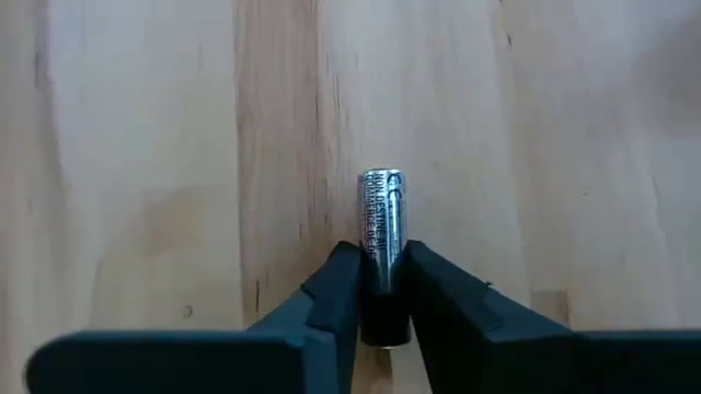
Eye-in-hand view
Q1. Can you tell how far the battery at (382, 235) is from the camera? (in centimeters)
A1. 9.2 cm from the camera.

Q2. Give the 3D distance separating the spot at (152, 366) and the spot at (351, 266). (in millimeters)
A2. Just about 55 mm.

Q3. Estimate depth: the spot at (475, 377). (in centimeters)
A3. Around 5.7 cm.

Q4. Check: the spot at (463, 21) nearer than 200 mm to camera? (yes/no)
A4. yes

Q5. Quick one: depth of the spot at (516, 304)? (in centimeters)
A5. Depth: 6.6 cm.

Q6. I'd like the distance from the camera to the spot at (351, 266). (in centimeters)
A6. Approximately 8.6 cm.

